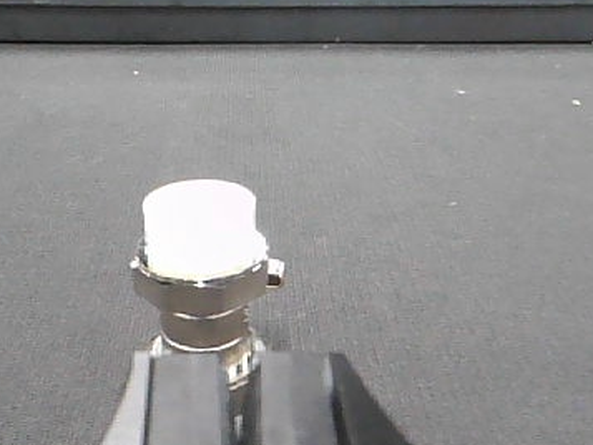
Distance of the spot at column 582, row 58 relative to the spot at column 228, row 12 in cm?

About 37.1 centimeters.

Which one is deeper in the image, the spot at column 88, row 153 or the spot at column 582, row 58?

The spot at column 582, row 58.

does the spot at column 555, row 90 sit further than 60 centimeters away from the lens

Yes.

